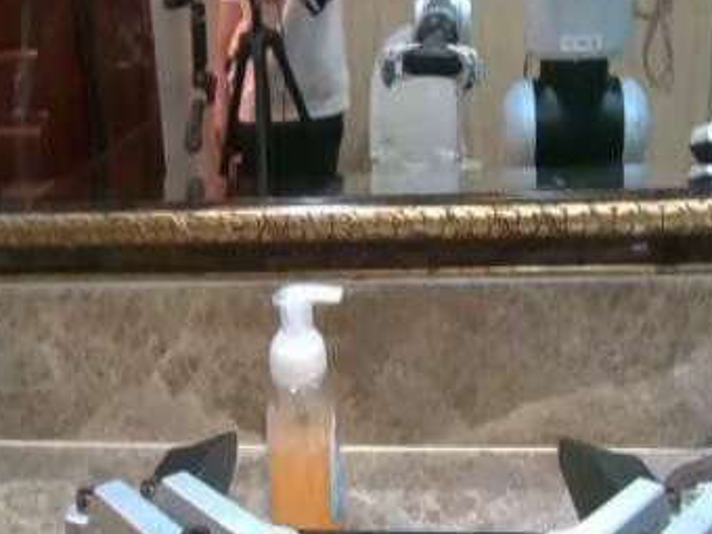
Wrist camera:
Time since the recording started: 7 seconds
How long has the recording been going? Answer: 7 seconds.
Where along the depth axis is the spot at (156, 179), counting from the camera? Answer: 201.0 cm.
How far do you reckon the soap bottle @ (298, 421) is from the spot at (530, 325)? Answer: 21.3 cm.
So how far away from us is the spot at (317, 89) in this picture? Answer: 163.1 cm.
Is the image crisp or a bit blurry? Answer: A bit blurry and low in detail.
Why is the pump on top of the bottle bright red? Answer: It isn't red; the pump is white.
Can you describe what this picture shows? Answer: A pump bottle of amber liquid stands in front of a brown stone wall, between two robot grippers, below a gold-trimmed mirror reflecting a person, a tripod and robotic equipment.
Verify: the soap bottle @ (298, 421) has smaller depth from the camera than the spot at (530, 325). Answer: Yep.
